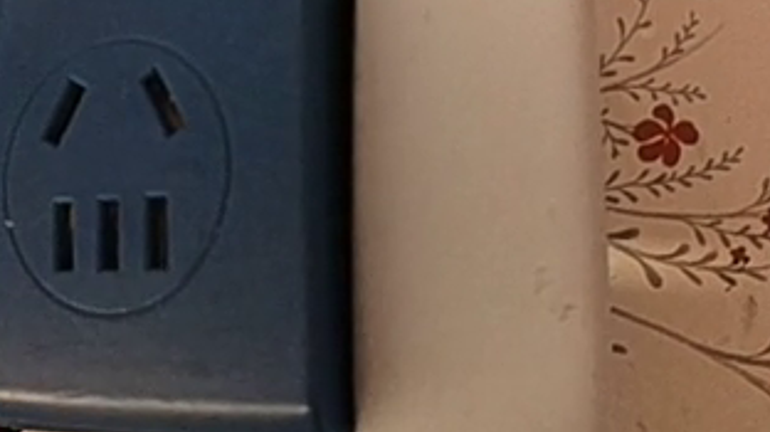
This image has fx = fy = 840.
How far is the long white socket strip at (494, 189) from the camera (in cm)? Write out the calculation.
Real size ≈ 2.5 cm
Opposite edges: (356, 193), (601, 187)
Size in the image = sqrt((601 - 356)^2 + (193 - 187)^2) = 245 px
Depth = focal length * real size / size in the image = 840 * 2.5 / 245 = 8.6 cm
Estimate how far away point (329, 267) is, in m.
0.082
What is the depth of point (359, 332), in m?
0.084
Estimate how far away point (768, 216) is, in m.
0.164
